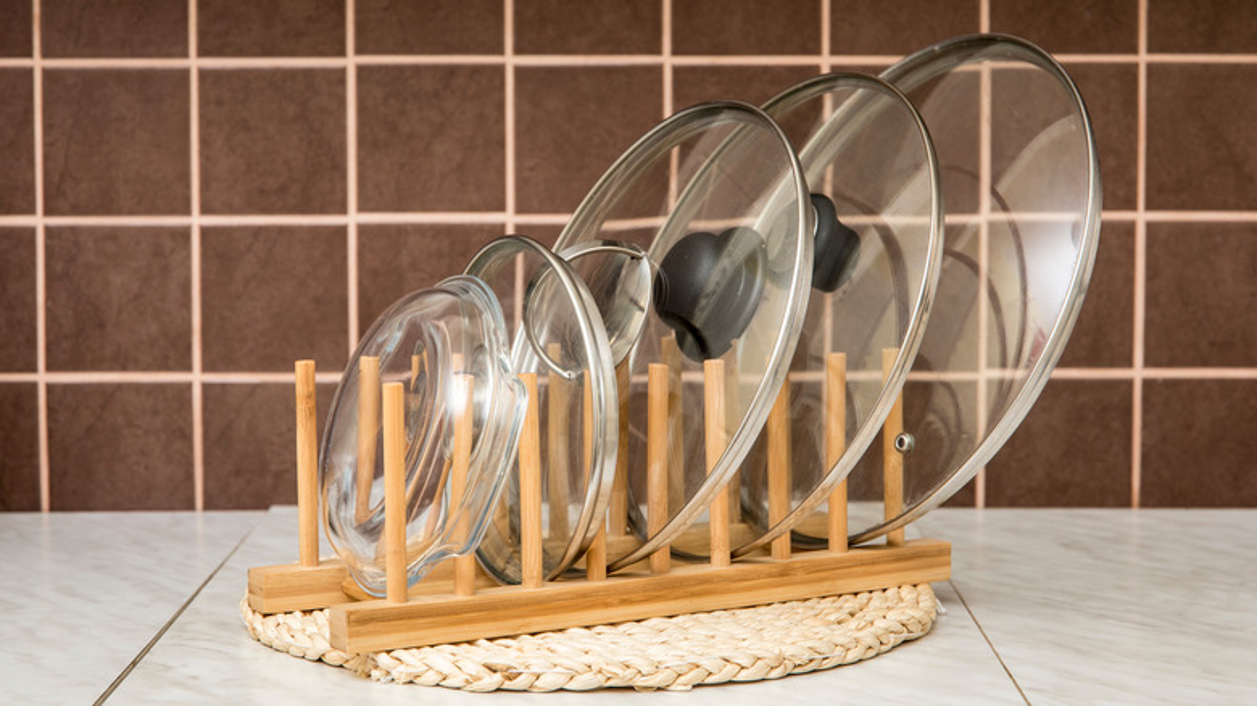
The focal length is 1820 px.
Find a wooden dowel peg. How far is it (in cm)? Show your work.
Pixel: (461, 481)
Edge pixels: (463, 595), (464, 376)
Size in pixels = √((464 − 463)² + (595 − 376)²) = 219 px
Physical size ≈ 11.0 cm
Depth = focal length × physical size / size in pixels = 1820 × 11.0 / 219 = 91.4 cm
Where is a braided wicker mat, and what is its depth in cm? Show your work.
Pixel: (637, 647)
Edge pixels: (255, 637), (932, 622)
Size in pixels = √((932 − 255)² + (637 − 622)²) = 677 px
Physical size ≈ 35.1 cm
Depth = focal length × physical size / size in pixels = 1820 × 35.1 / 677 = 94.4 cm
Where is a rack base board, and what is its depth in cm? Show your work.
Pixel: (630, 598)
Edge pixels: (331, 632), (950, 560)
Size in pixels = √((950 − 331)² + (632 − 560)²) = 623 px
Physical size ≈ 33.6 cm
Depth = focal length × physical size / size in pixels = 1820 × 33.6 / 623 = 98.2 cm
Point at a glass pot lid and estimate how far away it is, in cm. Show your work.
Pixel: (990, 258)
Edge pixels: (937, 505), (1028, 45)
Size in pixels = √((1028 − 937)² + (505 − 45)²) = 469 px
Physical size ≈ 25.9 cm
Depth = focal length × physical size / size in pixels = 1820 × 25.9 / 469 = 100.5 cm
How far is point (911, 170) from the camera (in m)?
1.014
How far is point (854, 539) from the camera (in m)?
1.066
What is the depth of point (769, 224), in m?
0.986
